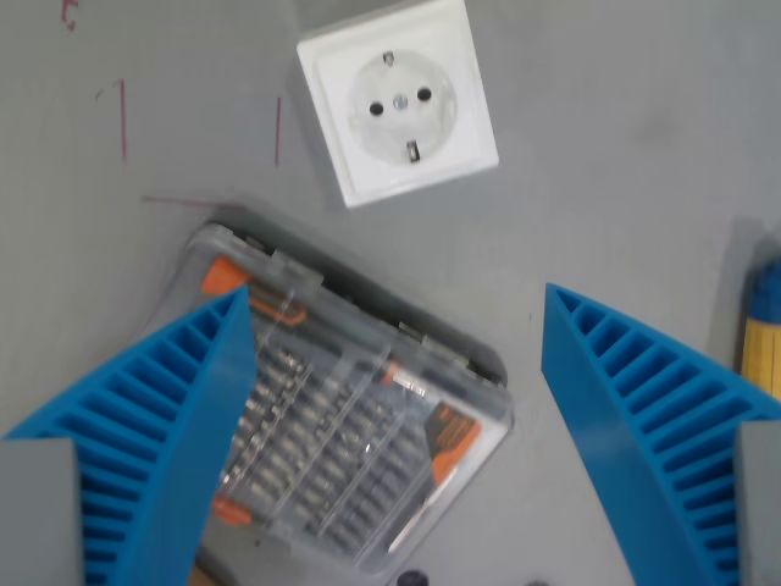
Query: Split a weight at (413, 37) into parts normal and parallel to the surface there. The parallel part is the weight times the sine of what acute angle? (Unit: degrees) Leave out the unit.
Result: 7
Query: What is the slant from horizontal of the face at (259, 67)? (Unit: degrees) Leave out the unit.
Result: 0
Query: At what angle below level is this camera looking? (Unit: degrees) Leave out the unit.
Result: 68
